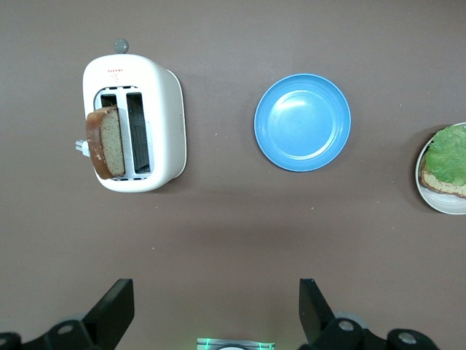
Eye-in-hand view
am i left of the bread slice located at (x=103, y=122)
Answer yes or no.
No
which way to nudge the arm for the white toaster located at (x=129, y=82), left or right
I'm going with left.
If the end effector travels 0.51 m straight along where it's pointed, does it stop short of the white toaster located at (x=129, y=82)? Answer yes or no.
No
how far is the bread slice located at (x=103, y=122) in front of gripper along the direction its pointing
Still 0.242 m.
